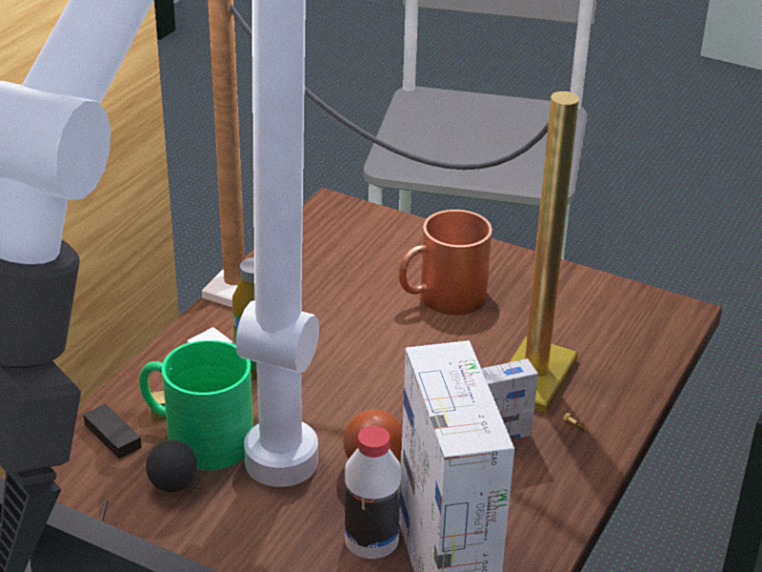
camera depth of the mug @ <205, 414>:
1.43 m
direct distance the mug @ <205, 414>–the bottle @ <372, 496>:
0.21 m
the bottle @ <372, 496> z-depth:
1.32 m
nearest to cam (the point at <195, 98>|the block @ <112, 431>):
the block @ <112, 431>
